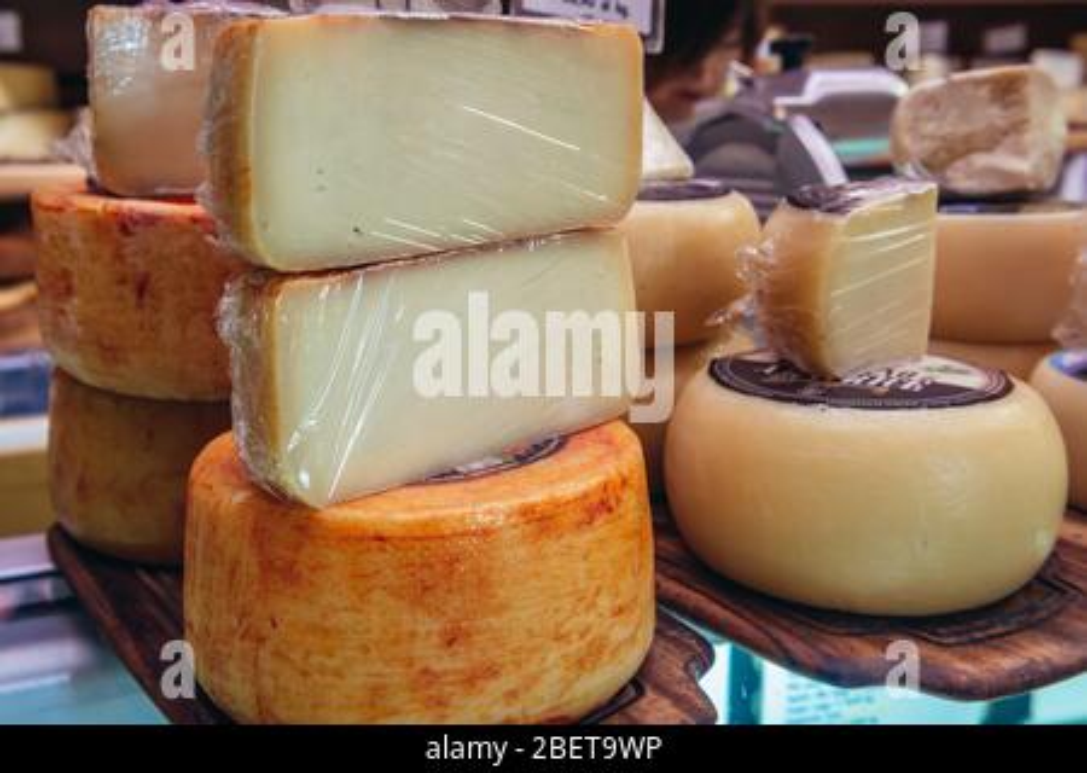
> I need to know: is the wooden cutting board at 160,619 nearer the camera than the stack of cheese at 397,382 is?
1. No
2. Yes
1
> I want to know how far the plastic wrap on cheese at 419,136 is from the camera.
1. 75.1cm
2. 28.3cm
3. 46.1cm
1
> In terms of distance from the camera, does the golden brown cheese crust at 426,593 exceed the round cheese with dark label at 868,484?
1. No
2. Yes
1
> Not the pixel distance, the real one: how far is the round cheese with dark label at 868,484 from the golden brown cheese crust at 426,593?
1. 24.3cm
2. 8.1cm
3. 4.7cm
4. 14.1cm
1
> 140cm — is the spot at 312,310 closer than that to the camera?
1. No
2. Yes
2
